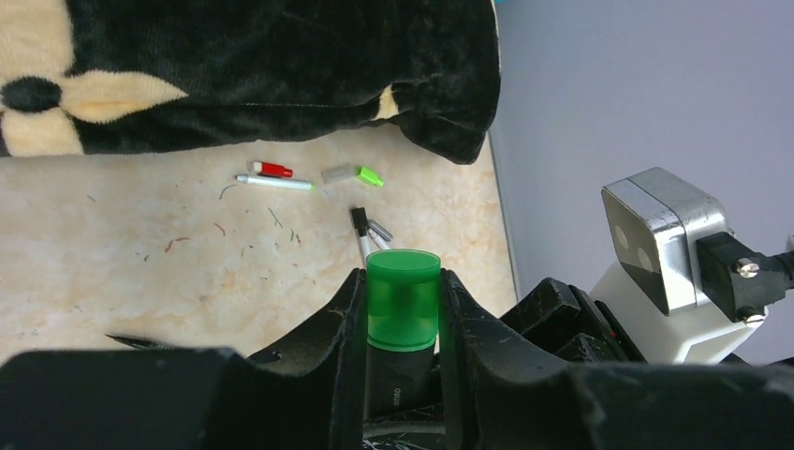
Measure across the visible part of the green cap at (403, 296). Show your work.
True size ~ 3.6 cm
Endpoints: (403, 249), (403, 352)
Size in pixels = 352 - 249 = 103 px
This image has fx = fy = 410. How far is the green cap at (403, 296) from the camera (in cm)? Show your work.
Depth = focal length * true size / size in pixels = 410 * 3.6 / 103 = 14.3 cm
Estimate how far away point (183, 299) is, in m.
0.353
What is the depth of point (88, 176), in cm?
32.2
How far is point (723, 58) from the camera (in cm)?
47.6
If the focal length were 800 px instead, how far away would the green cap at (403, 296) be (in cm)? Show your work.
Depth = focal length * true size / size in pixels = 800 * 3.6 / 103 = 28.0 cm
